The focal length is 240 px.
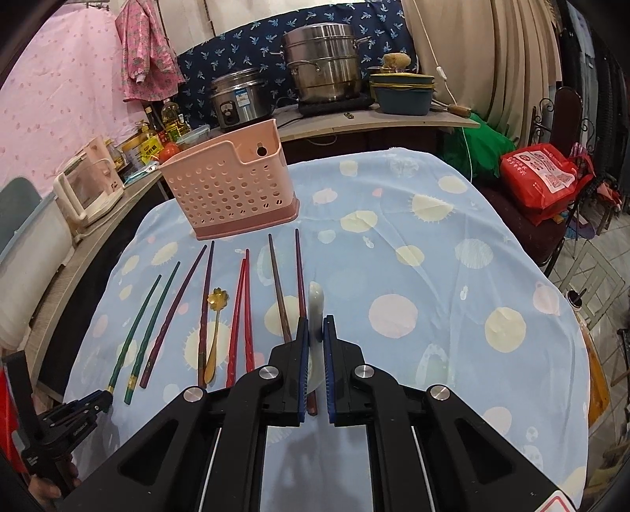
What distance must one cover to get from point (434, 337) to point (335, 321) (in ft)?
0.313

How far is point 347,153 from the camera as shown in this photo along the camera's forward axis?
0.795 metres

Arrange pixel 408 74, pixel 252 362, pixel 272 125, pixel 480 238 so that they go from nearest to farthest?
pixel 252 362 → pixel 480 238 → pixel 272 125 → pixel 408 74

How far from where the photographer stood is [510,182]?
663mm

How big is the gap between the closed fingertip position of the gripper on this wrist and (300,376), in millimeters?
58

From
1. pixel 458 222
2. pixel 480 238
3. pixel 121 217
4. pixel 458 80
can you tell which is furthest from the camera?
pixel 458 80

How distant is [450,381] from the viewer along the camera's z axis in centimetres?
16.1

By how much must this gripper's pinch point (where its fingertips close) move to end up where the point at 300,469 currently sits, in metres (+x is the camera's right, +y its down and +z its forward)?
(-0.014, 0.120, 0.009)

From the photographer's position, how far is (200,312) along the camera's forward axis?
0.275 m

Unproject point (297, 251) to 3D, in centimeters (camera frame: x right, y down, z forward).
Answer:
(-2.4, -1.7, 30.8)

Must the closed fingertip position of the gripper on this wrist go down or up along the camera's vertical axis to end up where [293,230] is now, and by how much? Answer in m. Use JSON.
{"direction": "up", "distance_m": 0.086}

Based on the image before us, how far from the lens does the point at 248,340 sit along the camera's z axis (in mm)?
230

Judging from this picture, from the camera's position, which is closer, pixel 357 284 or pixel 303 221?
pixel 357 284

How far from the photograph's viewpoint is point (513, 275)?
20.2 cm

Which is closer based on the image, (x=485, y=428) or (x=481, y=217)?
(x=485, y=428)

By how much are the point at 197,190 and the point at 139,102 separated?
1.147 meters

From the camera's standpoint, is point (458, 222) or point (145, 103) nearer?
point (458, 222)

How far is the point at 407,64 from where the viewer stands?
68.2cm

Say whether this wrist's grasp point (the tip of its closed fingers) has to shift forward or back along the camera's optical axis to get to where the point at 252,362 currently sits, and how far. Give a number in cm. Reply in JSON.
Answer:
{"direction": "forward", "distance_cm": 8.5}

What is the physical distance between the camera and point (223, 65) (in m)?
0.853

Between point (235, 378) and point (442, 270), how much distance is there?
23.9cm

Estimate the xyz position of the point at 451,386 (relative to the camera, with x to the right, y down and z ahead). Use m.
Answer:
(0.109, 0.098, 0.158)

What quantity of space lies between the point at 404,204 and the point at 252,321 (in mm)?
256

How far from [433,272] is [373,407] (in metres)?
0.216

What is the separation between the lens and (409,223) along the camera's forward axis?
0.301 metres

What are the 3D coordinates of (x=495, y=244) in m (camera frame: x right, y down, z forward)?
(0.214, -0.025, 0.235)

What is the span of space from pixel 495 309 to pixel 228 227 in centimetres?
37.7
